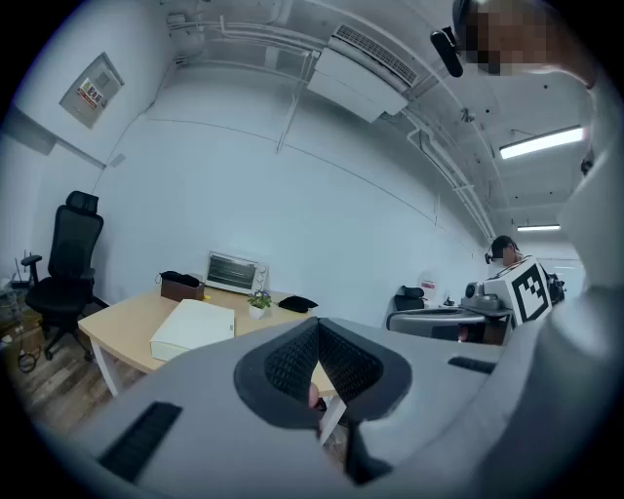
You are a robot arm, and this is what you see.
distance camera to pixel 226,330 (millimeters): 424
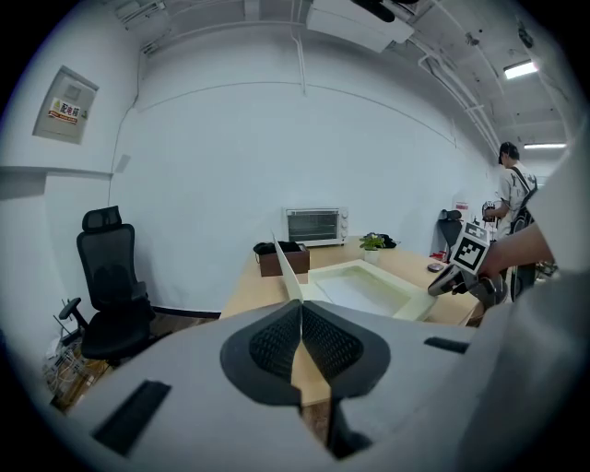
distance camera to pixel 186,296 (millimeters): 1064
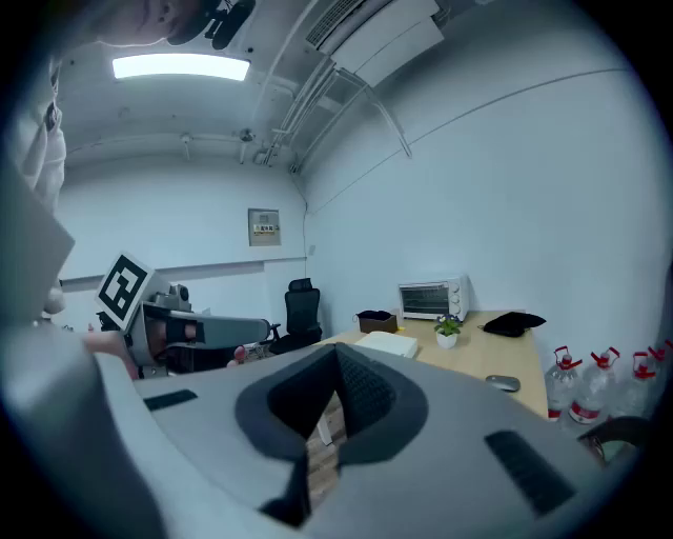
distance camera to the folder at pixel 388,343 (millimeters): 613
